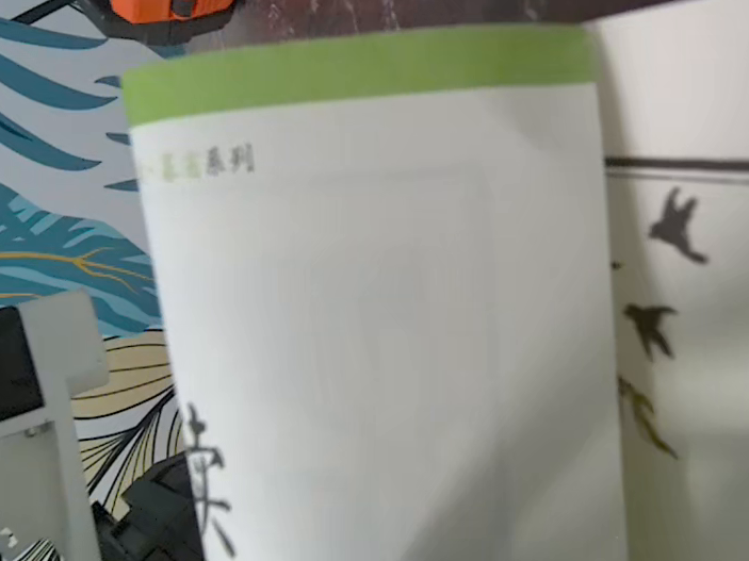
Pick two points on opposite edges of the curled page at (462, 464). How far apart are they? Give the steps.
Real size ~ 6.3 cm
Edge pixels: (193, 488), (614, 452)
Apparent size = sqrt((614 - 193)**2 + (488 - 452)**2) = 423 px
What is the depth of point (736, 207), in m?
0.09
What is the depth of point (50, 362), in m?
0.22
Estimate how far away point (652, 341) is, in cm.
11.0
